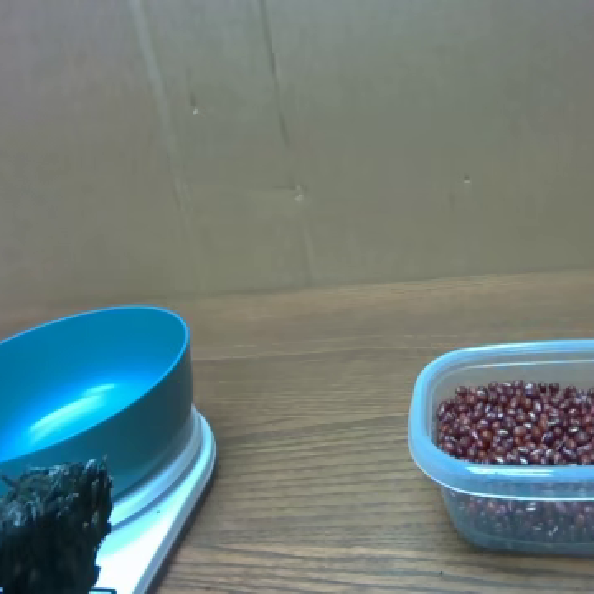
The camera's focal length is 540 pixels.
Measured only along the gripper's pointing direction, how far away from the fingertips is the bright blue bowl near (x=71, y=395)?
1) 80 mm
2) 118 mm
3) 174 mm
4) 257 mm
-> 4
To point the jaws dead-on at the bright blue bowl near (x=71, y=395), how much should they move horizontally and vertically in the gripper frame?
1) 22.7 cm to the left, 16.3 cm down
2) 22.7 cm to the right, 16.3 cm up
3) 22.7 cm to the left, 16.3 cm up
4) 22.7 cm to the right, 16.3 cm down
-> 1
